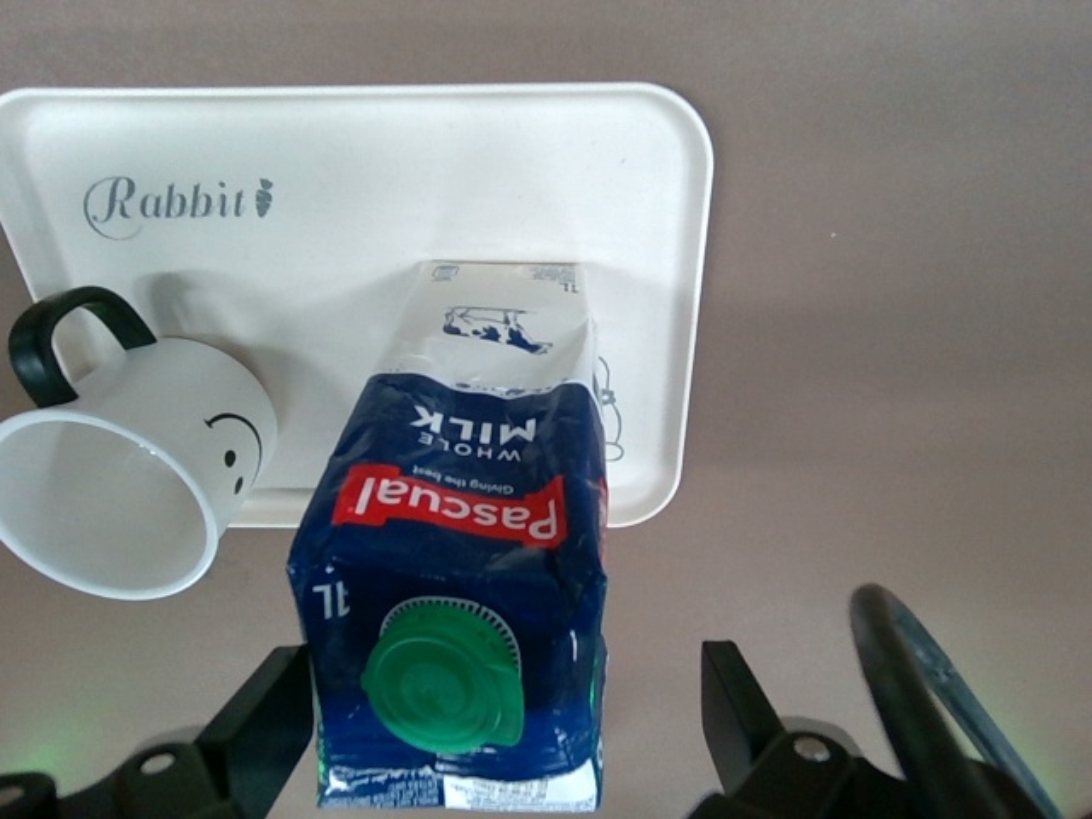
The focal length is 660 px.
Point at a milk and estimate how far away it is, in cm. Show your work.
Location: (461, 582)
Edge pixels: (298, 534), (601, 537)
Span in pixels = sqrt((601 - 298)^2 + (537 - 534)^2) = 303 px
True span ≈ 6.7 cm
Depth = focal length * true span / span in pixels = 660 * 6.7 / 303 = 14.6 cm
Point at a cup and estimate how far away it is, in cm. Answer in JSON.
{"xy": [128, 478], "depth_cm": 31.6}
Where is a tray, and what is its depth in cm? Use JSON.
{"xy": [391, 171], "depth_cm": 28.1}
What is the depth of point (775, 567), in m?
0.39
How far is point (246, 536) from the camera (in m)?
0.39
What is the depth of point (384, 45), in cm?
26.0
